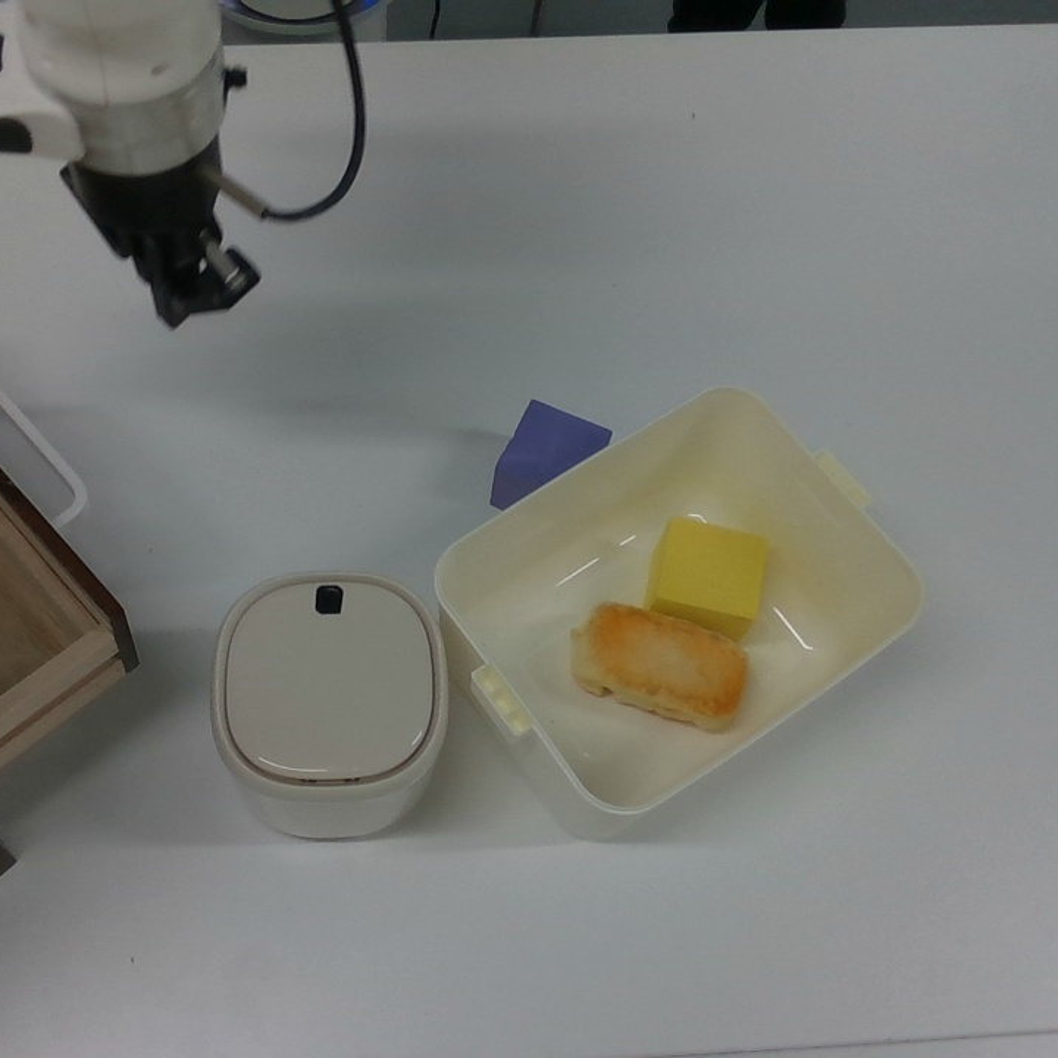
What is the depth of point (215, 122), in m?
0.60
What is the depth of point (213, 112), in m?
0.59
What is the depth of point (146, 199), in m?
0.62
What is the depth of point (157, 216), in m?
0.64
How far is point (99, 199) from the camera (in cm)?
63.0
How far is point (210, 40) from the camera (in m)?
0.56
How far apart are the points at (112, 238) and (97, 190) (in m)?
0.11
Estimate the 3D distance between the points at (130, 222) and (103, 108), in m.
0.09
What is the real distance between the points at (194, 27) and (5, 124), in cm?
9.7
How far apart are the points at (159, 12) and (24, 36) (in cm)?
6.9
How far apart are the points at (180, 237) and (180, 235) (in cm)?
0.1
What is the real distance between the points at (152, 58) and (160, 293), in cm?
21.3
